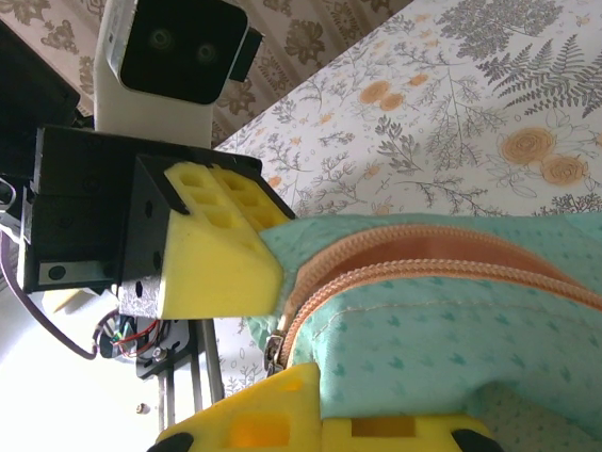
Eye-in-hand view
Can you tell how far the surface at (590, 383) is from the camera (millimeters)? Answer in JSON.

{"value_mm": 70}

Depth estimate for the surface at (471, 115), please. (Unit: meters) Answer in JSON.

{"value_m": 0.384}

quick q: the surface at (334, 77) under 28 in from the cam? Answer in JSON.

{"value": true}

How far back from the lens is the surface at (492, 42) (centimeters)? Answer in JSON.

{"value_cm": 43.2}

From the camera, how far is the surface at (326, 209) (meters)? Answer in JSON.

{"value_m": 0.416}

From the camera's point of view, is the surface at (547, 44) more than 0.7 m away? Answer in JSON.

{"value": false}

